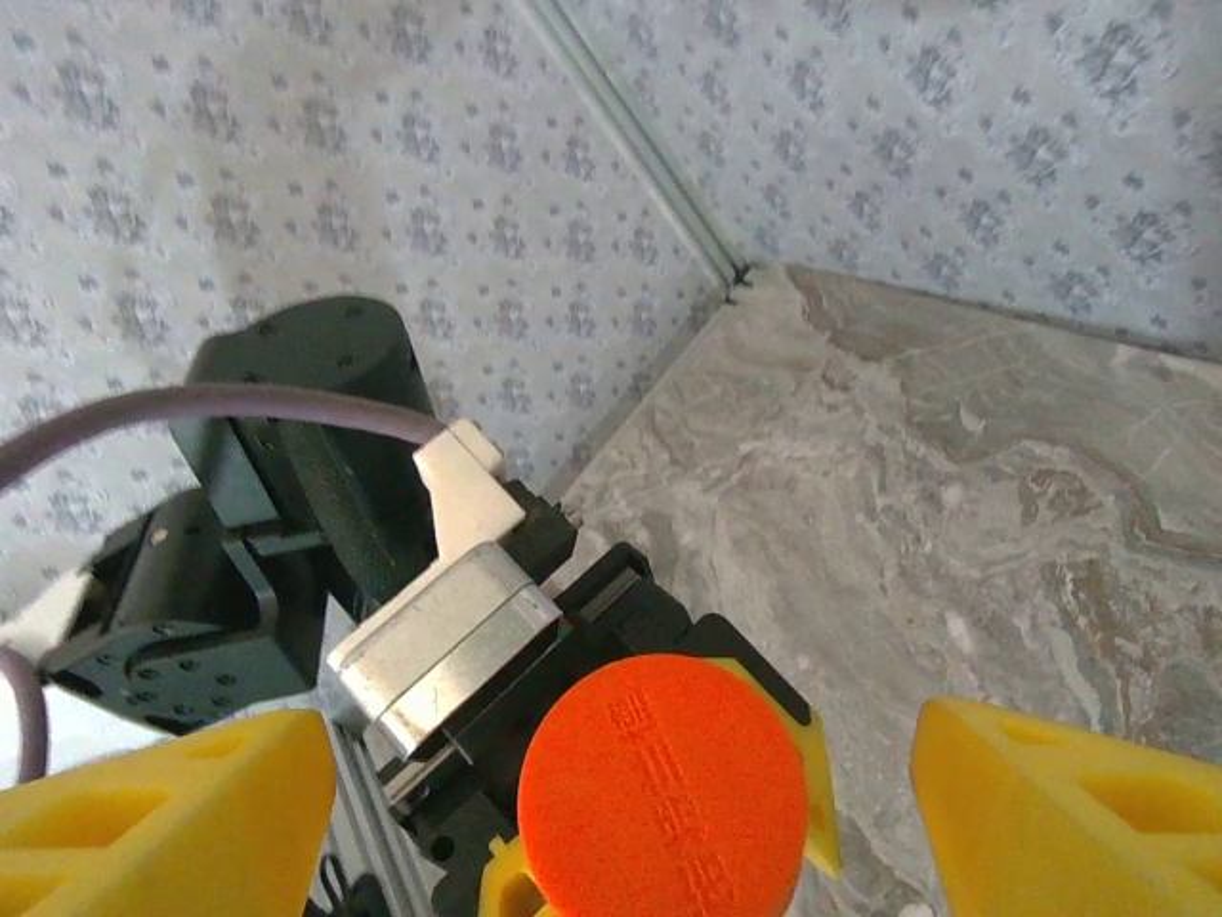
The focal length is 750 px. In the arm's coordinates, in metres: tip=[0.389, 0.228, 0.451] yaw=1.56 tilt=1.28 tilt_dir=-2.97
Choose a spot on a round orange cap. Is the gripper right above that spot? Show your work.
Round orange cap: at (659, 782)
Spot straight below the gripper: (770, 839)
Error right in the picture ≈ -0.014 m
Error up in the picture ≈ 0.010 m
Picture right, in the arm's axes = (cos(yaw), sin(yaw)) = (cos(1.56), sin(1.56)) = (0.011, 1.000)
Picture up, in the arm's axes = (-sin(yaw), cos(yaw)) = (-1.000, 0.011)
Move = error right × picture right + error up × picture up = -0.014 × (0.011, 1.000) + 0.010 × (-1.000, 0.011) = (-0.010, -0.014) m
New position = tip + move = (0.389, 0.228) + (-0.010, -0.014) = (0.379, 0.214) m
Distance to move = √((-0.010)² + (-0.014)²) = 0.017 m
Lined up (within 0.02 m)? 0.017 < 0.02, so yes
